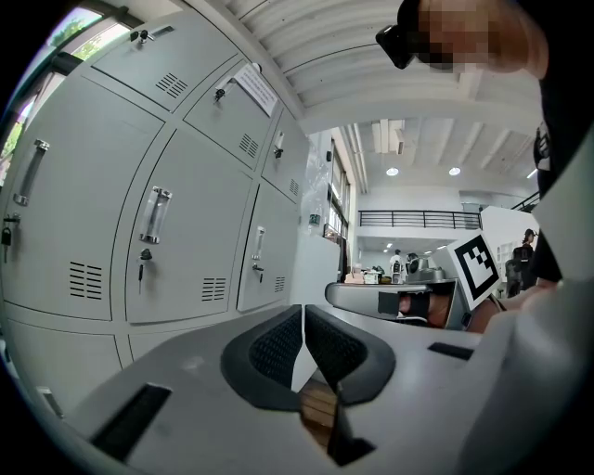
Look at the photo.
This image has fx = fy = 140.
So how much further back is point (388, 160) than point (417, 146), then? 101cm
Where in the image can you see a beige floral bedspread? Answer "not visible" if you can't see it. not visible
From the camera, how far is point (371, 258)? 539cm
